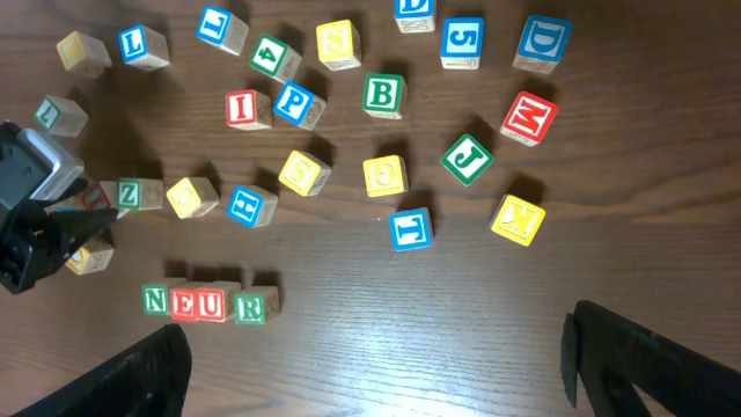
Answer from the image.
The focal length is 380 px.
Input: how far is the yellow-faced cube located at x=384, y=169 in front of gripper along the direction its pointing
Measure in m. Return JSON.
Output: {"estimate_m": 0.218}
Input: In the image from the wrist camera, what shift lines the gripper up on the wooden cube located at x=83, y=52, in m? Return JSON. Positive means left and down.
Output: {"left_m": 0.288, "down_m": -0.057}
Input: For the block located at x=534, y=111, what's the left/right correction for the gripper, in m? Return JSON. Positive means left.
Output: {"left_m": -0.121}
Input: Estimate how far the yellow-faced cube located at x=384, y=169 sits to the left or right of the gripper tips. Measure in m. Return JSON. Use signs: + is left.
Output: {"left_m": -0.013}
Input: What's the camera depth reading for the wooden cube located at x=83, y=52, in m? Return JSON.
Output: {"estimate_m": 0.375}
